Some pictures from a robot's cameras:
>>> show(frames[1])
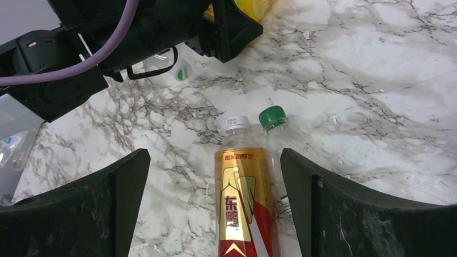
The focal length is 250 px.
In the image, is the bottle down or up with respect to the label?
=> Down.
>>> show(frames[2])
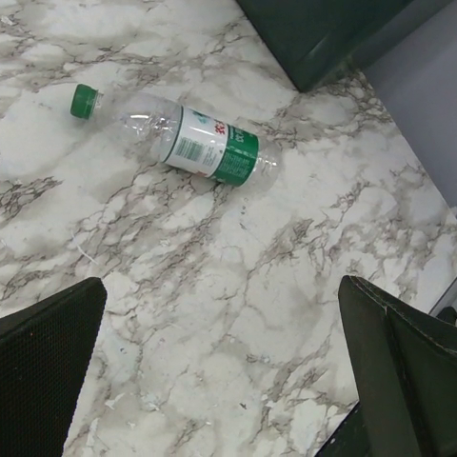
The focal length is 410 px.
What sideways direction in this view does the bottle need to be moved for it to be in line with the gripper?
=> Right.
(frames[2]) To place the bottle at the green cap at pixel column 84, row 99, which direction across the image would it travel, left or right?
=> Left.
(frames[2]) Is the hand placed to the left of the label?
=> No.
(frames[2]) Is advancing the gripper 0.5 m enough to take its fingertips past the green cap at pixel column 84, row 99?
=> Yes.
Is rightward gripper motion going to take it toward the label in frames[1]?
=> Yes.
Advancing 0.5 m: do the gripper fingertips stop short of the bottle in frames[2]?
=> No.
